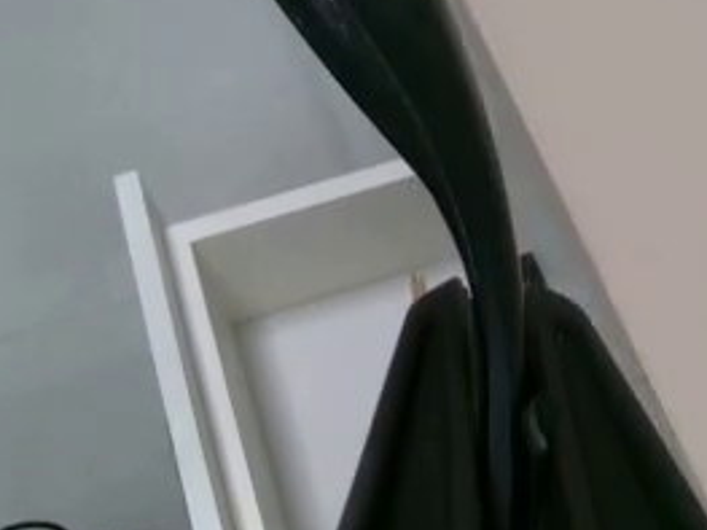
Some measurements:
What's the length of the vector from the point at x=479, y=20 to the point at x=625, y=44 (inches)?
2.3 inches
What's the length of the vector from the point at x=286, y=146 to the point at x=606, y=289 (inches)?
39.6 inches
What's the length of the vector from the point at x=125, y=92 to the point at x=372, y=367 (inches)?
31.6 inches
